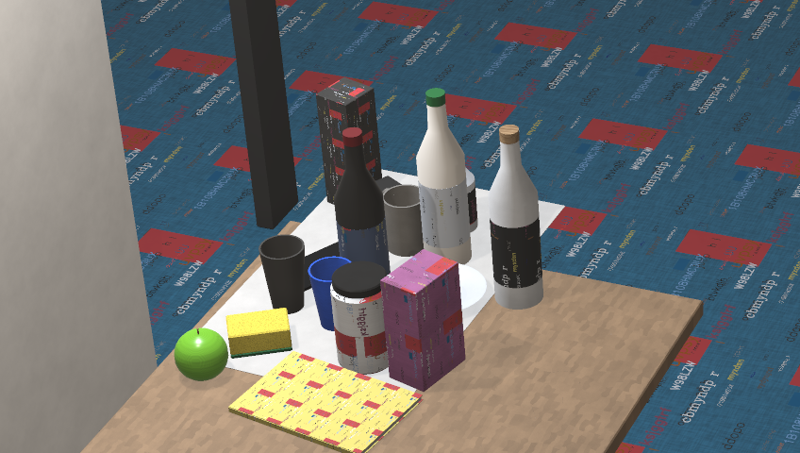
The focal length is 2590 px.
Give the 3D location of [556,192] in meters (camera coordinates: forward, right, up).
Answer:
(5.774, 0.348, 0.077)

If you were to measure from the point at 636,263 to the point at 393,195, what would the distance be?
1.429 m

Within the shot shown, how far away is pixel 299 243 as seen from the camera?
4.031 m

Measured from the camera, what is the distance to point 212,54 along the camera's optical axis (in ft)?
21.144

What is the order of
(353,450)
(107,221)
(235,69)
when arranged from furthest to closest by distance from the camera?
(235,69), (107,221), (353,450)

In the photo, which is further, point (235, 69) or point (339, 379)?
point (235, 69)

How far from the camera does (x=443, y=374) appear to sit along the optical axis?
152.61 inches

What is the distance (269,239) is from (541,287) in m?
0.430

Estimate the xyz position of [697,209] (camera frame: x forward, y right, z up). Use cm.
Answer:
(566.6, 65.0, 3.6)

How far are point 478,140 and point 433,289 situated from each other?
2226 mm

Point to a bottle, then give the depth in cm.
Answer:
(515,228), 393.6 cm

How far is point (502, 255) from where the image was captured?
156.31 inches

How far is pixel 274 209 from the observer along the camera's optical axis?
571.0 centimetres

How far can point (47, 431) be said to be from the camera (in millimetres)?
4318

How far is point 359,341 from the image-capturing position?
12.663ft

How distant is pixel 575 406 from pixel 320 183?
2.164 meters

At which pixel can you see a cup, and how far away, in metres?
[284, 271], 3.999 metres

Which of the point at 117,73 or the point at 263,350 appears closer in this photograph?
the point at 263,350

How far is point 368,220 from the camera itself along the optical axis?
3956 millimetres
